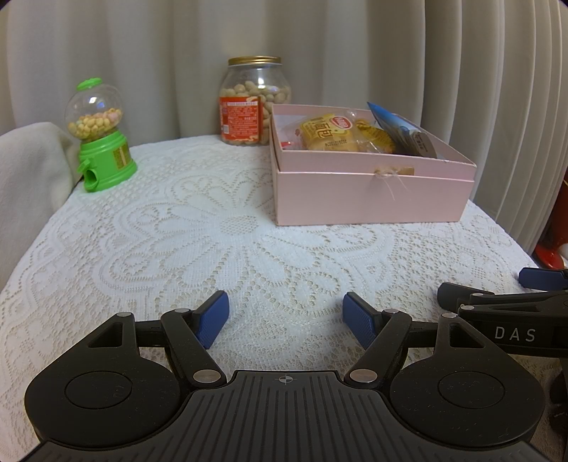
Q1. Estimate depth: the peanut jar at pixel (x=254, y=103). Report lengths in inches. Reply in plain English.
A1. Looks like 14.0 inches.

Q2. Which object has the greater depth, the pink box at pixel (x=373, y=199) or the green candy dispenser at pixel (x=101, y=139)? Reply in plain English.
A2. Looks like the green candy dispenser.

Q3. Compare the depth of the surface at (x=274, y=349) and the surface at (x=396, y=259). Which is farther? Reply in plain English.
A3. The surface at (x=396, y=259) is the farther one.

